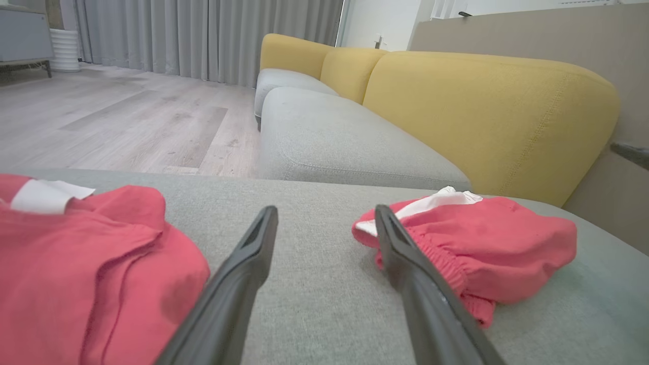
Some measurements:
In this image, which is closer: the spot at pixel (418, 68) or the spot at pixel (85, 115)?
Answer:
The spot at pixel (418, 68).
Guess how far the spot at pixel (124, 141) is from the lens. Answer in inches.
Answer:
46.5 in.
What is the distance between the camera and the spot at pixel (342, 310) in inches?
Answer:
7.1 in.
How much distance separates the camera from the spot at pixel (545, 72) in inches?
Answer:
23.7 in.
